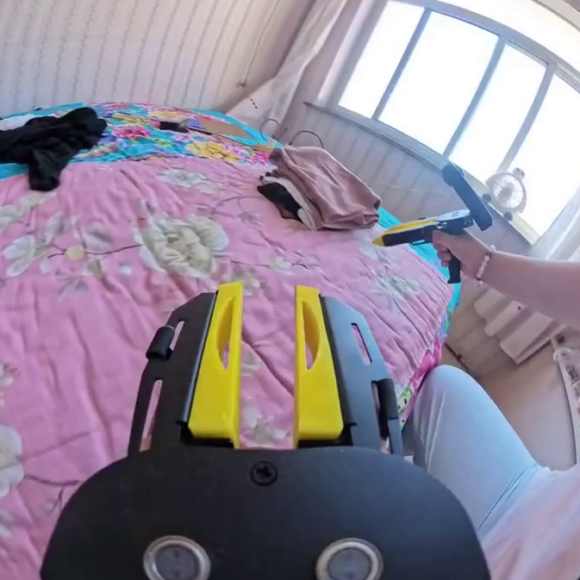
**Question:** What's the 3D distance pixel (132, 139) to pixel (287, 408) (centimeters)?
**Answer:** 106.0 centimeters

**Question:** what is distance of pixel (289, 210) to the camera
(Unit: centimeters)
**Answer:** 67.8 centimeters

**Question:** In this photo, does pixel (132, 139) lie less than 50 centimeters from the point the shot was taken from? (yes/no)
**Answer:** no

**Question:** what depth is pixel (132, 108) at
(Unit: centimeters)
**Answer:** 105.7 centimeters

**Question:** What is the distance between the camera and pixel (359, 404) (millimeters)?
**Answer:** 70 millimeters

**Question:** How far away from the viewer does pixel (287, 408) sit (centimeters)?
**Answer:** 27.1 centimeters

